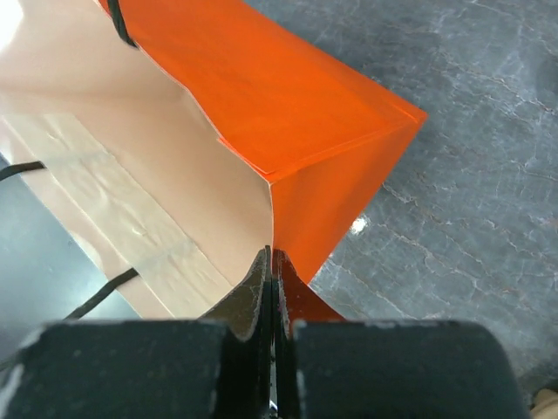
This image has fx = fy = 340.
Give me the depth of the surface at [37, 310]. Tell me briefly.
Looks like 488 mm.
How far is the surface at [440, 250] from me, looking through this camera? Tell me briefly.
I'd say 380 mm.
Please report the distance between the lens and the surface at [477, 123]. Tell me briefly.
It's about 360 mm away.
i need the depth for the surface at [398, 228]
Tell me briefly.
The camera is 386 mm from the surface at [398, 228].
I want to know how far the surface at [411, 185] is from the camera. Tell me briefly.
I'd say 379 mm.
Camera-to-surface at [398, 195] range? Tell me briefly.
Maybe 383 mm.
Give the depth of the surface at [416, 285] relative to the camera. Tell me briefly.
389 mm from the camera.
